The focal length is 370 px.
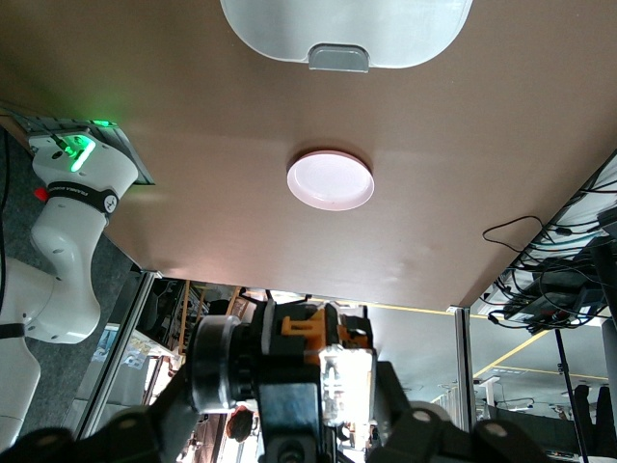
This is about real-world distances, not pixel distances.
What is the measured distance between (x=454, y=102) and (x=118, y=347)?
146.6 centimetres

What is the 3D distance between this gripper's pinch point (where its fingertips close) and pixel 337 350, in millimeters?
44

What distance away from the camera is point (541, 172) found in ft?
2.302

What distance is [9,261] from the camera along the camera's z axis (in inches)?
22.71

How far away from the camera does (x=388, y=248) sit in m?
1.026

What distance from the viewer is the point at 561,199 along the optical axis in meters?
0.760

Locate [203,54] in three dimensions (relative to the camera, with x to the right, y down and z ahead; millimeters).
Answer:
(-169, -285, 583)

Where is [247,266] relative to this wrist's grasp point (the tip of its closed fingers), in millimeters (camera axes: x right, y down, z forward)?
(-208, 42, 1100)

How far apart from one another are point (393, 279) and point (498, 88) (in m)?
0.717

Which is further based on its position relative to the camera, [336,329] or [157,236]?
[157,236]

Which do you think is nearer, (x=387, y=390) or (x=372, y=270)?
(x=387, y=390)

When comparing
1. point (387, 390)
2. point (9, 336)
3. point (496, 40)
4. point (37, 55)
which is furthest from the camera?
point (37, 55)

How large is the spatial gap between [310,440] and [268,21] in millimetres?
375

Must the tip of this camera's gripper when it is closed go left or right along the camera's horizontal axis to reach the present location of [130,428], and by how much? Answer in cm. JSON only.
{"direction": "left", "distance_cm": 4.2}

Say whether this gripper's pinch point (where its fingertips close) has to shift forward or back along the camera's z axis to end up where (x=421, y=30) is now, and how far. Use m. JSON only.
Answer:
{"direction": "forward", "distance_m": 0.194}

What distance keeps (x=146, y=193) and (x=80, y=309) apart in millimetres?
365

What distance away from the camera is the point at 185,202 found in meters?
0.964

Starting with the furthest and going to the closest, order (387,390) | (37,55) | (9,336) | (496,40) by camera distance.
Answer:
(37,55), (9,336), (496,40), (387,390)

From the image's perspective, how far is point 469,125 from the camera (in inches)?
24.96

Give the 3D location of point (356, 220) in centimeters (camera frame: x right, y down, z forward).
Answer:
(11.0, -3.8, 93.0)

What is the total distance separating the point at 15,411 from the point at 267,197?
597 millimetres

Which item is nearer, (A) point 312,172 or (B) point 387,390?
(B) point 387,390

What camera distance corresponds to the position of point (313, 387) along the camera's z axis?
121mm

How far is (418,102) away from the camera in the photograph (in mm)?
607

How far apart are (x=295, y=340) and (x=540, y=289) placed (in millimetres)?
1105

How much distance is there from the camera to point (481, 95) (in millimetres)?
582

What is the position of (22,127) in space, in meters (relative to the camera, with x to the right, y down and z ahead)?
(-0.610, -0.228, 0.781)
